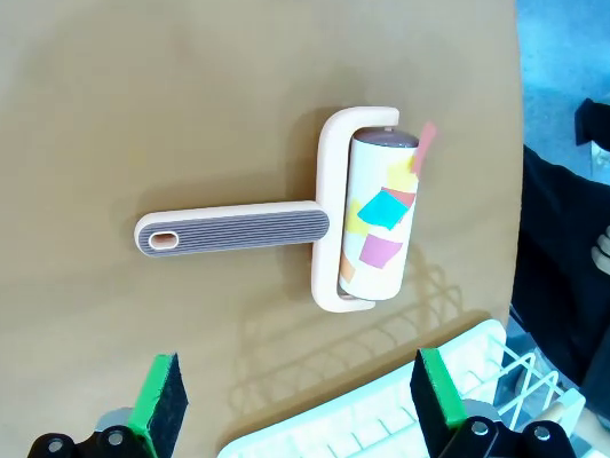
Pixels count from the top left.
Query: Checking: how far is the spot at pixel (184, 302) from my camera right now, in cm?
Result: ~25.8 cm
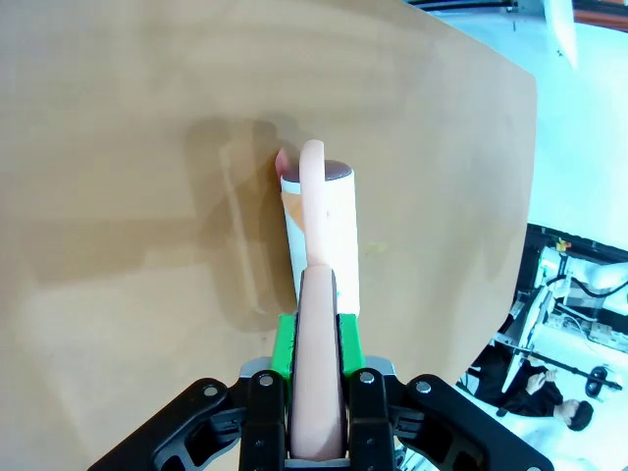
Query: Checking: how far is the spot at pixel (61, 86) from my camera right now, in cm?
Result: ~11.5 cm
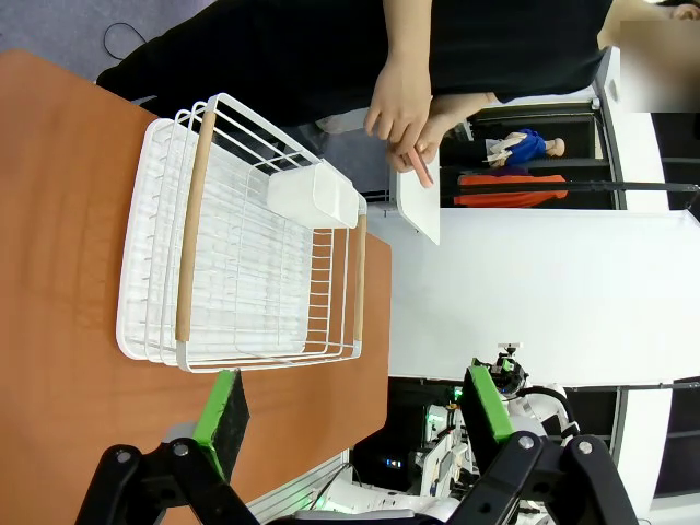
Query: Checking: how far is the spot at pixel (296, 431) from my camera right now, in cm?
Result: ~75.3 cm
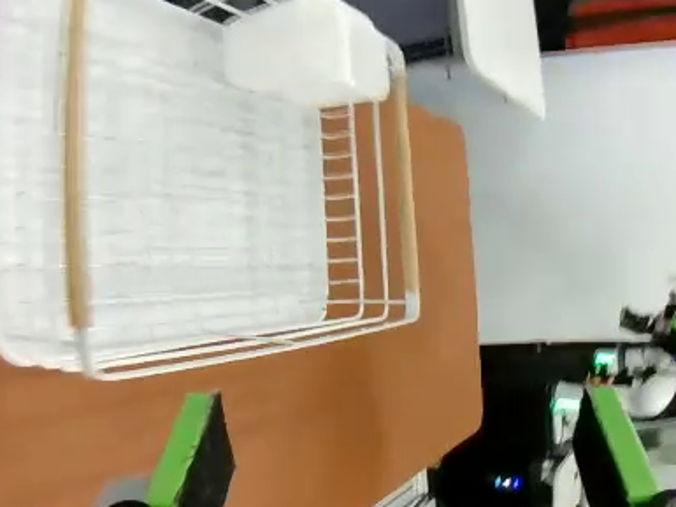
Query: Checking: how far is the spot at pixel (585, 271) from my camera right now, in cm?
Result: ~170.7 cm
